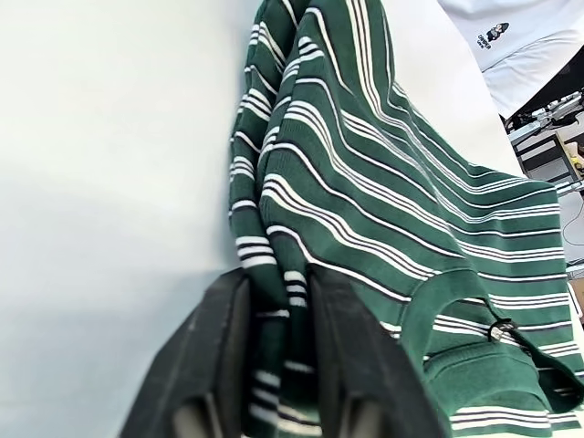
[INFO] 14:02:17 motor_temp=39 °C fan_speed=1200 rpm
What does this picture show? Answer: A dark gripper is pinching a green garment with white stripes that is spread on a white surface, with a white piece of clothing and some metal framework in the background.
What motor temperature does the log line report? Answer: 39 °C
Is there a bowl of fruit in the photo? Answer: No, there isn't.
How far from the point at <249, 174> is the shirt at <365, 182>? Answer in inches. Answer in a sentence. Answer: The 3D distance between the shirt at <365, 182> and the point at <249, 174> comes to 2.6in.
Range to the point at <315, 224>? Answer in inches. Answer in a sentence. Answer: The image puts the point at <315, 224> at a depth of 4.2in.
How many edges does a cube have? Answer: 12 edges
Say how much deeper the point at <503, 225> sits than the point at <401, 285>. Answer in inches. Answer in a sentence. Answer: From the viewpoint, the point at <503, 225> is farther than the point at <401, 285> by approximately 3.4in.
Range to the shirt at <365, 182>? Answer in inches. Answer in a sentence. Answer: Looking through the camera, the shirt at <365, 182> is about 5.5in away.
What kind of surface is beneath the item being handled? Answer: It is lying on a plain, smooth white surface.
